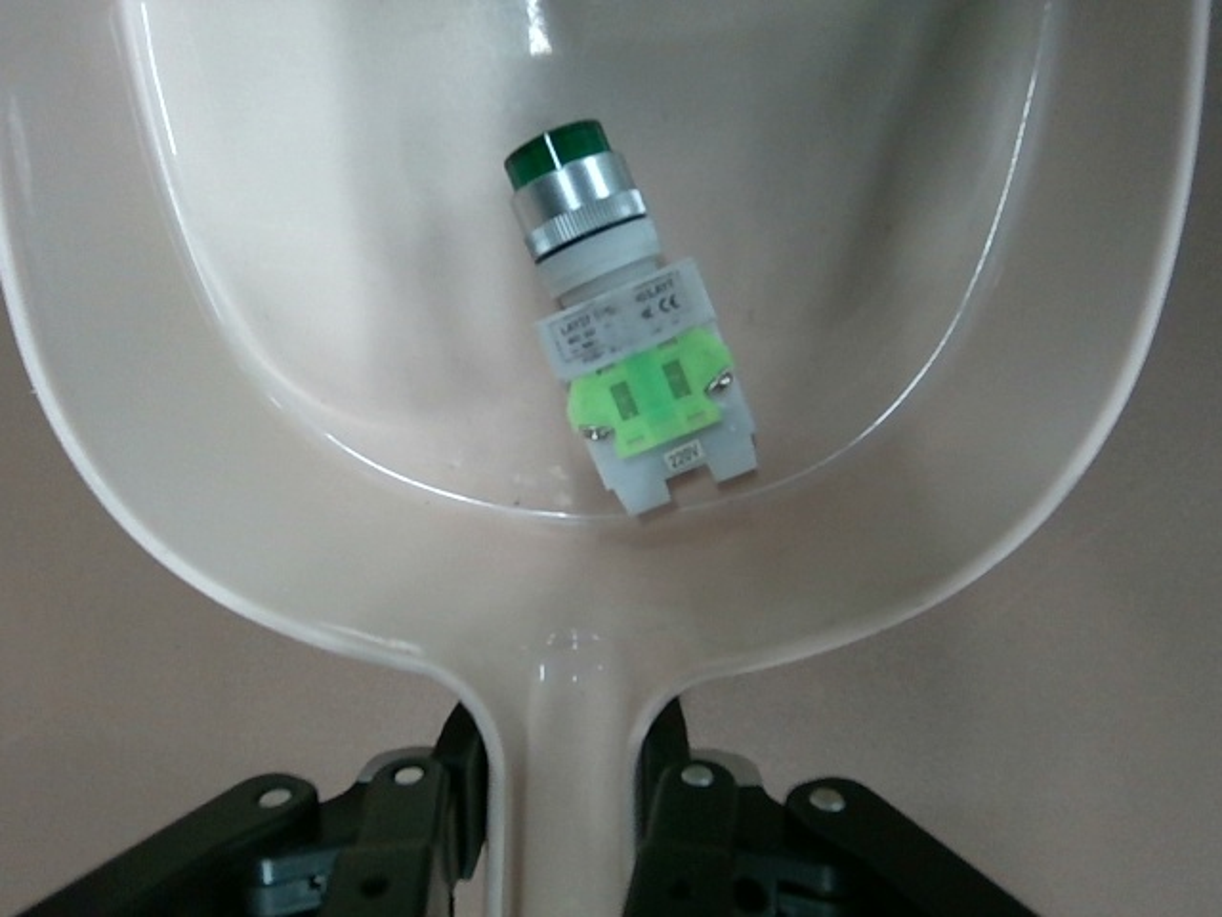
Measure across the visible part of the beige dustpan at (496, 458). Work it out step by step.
Real size ≈ 20.5 cm
Edges: (71, 458), (1091, 458)
Apparent size = 1091 − 71 = 1020 px
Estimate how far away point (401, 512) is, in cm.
19.3
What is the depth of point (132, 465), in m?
0.153
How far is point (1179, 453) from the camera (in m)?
0.186
